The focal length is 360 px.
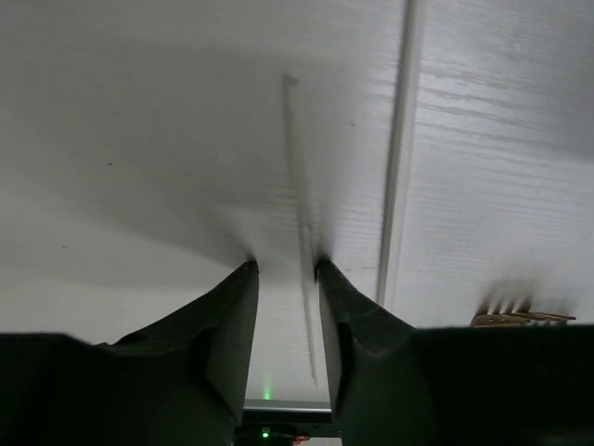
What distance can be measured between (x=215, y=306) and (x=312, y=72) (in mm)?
62

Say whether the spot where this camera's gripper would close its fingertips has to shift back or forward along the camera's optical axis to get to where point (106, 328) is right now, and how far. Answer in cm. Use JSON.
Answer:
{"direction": "forward", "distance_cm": 4.5}

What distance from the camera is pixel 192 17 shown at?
2.93 inches

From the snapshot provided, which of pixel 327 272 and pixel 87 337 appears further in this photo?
pixel 87 337

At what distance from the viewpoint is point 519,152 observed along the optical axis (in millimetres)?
102

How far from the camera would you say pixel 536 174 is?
10.9cm

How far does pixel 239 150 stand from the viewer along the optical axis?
102 mm

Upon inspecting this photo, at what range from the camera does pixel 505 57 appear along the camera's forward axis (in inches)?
3.19

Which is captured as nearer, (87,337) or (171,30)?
(171,30)

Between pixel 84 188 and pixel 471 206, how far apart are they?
125 mm

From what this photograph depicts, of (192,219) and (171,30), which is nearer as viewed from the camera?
(171,30)

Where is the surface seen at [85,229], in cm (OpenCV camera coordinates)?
(-7.6, 0.0, 12.8)

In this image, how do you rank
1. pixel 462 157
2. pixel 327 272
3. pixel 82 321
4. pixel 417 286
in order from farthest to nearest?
pixel 82 321 > pixel 417 286 > pixel 327 272 > pixel 462 157

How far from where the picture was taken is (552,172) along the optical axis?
0.108 meters

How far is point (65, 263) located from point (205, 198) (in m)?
0.074

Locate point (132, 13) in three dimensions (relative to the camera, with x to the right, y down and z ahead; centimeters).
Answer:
(-3.4, -4.4, 7.4)

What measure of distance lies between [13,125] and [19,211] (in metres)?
0.039

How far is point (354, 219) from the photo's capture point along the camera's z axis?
12.5cm

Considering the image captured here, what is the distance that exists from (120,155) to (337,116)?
2.44 inches

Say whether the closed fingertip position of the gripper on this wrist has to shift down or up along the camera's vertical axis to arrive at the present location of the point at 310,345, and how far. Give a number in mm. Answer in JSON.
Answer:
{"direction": "down", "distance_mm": 53}

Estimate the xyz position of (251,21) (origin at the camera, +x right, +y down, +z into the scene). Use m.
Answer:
(-0.010, -0.043, 0.075)

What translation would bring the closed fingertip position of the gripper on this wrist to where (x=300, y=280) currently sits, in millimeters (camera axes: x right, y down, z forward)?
(6, 6, 6)

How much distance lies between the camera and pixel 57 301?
0.560 ft

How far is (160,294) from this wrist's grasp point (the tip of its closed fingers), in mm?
62

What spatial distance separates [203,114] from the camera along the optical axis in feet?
0.303

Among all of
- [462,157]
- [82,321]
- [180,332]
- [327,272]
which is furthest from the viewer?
[82,321]

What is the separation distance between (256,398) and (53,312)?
183 millimetres
